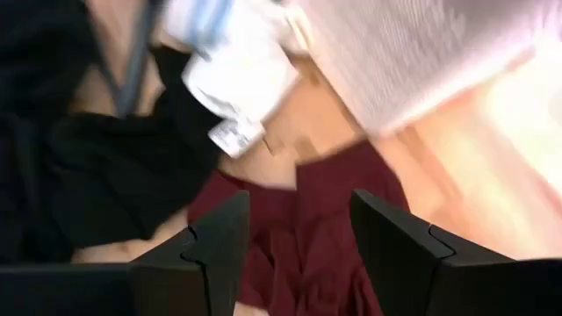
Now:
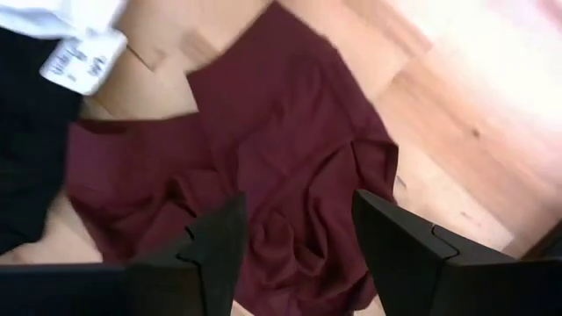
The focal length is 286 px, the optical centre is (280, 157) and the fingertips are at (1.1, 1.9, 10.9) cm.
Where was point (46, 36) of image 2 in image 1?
[220, 115]
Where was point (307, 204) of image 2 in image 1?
[354, 281]
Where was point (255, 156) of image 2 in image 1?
[328, 234]
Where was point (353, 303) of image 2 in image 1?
out of view
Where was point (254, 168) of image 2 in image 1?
[323, 241]
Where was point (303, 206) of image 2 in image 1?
[350, 282]
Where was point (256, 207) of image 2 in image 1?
[316, 270]
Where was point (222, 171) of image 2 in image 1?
[298, 236]
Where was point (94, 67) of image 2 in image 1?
[241, 142]
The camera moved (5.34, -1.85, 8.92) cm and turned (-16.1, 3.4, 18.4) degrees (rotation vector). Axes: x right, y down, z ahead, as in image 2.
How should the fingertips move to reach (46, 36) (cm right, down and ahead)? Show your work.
Match in image 1: (220, 115)
Lens distortion: small
With the camera's turn undone = (220, 115) rotated by (16.1, -3.4, -18.4) degrees = (172, 54)
Parallax in x = 172 - 46 = 126 px
Pixels from centre = 172 - 280 = -108 px
Depth = (focal length · move right - pixels from centre · move ahead) / parallax = (286 · 5.34 - (-108) · 8.92) / 126 = (1527.24 - (-963.36)) / 126 = 2490.6 / 126 = 19.8 cm
Right of the camera ≈ -16.4 cm
Down from the camera ≈ -8.5 cm
From the fingertips = (right, down, depth) - fingertips = (-16.4, -8.5, 19.8) - (1.1, 1.9, 10.9) = (-17.5, -10.4, 8.9) cm
Between the fingers? no
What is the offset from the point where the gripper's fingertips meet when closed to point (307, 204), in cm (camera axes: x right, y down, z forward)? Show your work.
Match in image 1: (354, 281)
Lens distortion: small
With the camera's turn undone = (354, 281) rotated by (16.1, -3.4, -18.4) degrees = (352, 170)
Parallax in x = 352 - 307 = 45 px
Pixels from centre = 352 - 280 = 72 px
Depth = (focal length · move right - pixels from centre · move ahead) / parallax = (286 · 5.34 - 72 · 8.92) / 45 = (1527.24 - 642.24) / 45 = 885 / 45 = 19.7 cm
Right of the camera = (x - centre x) · depth / focal length = (307 - 280) · 19.7 / 286 = 1.9 cm
Down from the camera = (y - centre y) · depth / focal length = (204 - 157) · 19.7 / 286 = 3.2 cm
From the fingertips = (right, down, depth) - fingertips = (1.9, 3.2, 19.7) - (1.1, 1.9, 10.9) = (0.8, 1.3, 8.8) cm
Between the fingers? no
